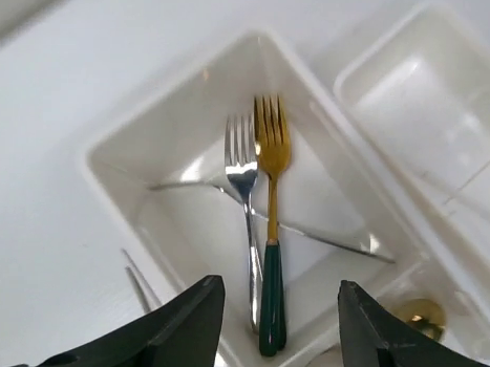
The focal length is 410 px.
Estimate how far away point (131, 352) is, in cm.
7.9
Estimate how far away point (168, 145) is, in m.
0.28
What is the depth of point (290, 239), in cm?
32.1
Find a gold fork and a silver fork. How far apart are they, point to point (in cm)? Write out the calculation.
Gold fork: at (272, 137), depth: about 30.4 cm
Silver fork: at (239, 146), depth: about 32.0 cm
Gap in the image plane: about 2.6 cm
Depth gap = 32.0 - 30.4 = 1.6 cm
Straight-line distance = sqrt(gap in the image plane^2 + depth gap^2) = sqrt(2.6^2 + 1.6^2) = 3.1 cm
